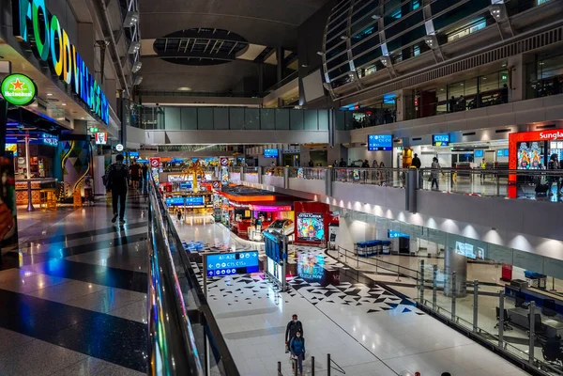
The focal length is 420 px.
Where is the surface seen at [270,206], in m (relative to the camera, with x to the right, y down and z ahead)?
(-0.72, 1.22, 28.22)

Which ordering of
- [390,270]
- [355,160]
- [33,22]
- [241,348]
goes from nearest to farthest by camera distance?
[33,22] → [241,348] → [390,270] → [355,160]

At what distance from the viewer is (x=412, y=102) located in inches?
1117

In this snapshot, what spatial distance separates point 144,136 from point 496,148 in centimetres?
2443

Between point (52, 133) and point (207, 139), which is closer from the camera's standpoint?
point (52, 133)

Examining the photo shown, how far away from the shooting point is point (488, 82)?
2336 cm

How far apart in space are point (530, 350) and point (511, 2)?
49.5ft

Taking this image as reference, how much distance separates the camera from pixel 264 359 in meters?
11.5

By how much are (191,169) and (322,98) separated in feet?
46.6

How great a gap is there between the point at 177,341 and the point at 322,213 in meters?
25.1

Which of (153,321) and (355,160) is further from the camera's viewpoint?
(355,160)

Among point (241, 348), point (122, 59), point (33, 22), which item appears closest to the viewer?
point (33, 22)

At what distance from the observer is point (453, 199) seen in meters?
12.4

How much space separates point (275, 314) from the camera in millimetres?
14984

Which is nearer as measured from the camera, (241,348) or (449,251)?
(241,348)

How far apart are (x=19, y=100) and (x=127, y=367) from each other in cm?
568

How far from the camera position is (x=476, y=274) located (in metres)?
20.7

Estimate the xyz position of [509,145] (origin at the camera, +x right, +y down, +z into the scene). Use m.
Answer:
(10.15, -1.90, 18.73)

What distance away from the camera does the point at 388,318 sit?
14.4 meters

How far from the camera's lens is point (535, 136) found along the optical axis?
1717cm

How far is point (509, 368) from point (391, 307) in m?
4.97

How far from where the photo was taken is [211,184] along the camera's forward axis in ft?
140

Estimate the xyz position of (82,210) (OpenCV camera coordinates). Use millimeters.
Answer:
(-5527, 611, 11695)
